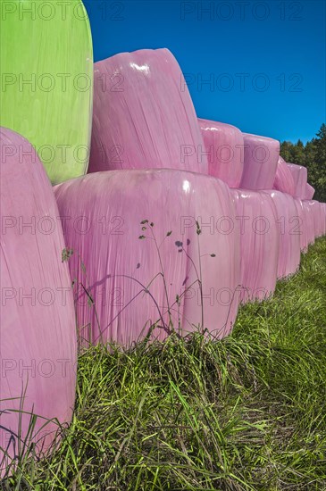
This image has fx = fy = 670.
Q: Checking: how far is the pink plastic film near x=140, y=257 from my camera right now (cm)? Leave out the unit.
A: 431.8
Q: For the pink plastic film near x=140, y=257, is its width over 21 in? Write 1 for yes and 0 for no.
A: 1
